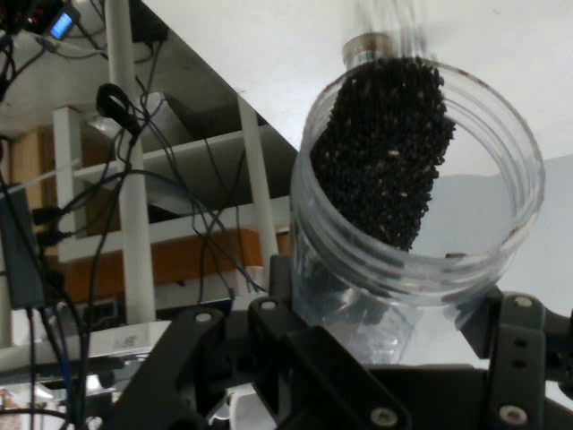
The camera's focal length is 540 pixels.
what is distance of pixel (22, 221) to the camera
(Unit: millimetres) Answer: Somewhere near 495 millimetres.
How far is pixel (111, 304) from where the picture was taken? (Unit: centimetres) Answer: Its depth is about 146.5 centimetres.
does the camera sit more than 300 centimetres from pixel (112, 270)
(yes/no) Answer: no
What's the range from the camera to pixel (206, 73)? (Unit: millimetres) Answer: Depth: 1364 millimetres.
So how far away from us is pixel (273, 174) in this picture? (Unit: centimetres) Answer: I'd estimate 156.0 centimetres.
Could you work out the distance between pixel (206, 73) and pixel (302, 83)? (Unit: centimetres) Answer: Somewhere around 96.0 centimetres.
